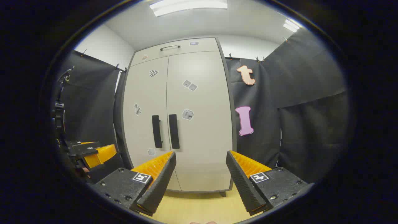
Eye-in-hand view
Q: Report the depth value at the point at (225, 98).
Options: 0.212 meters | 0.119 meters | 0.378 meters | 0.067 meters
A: 0.378 meters
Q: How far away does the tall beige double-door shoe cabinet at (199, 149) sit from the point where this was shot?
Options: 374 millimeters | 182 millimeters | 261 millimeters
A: 374 millimeters
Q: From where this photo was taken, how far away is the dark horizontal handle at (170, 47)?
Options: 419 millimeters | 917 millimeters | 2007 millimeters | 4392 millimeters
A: 419 millimeters
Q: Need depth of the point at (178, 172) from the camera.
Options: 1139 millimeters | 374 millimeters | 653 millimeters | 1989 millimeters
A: 374 millimeters
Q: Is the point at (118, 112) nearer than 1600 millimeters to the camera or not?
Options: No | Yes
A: Yes
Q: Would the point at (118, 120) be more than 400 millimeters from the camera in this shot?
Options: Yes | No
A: Yes
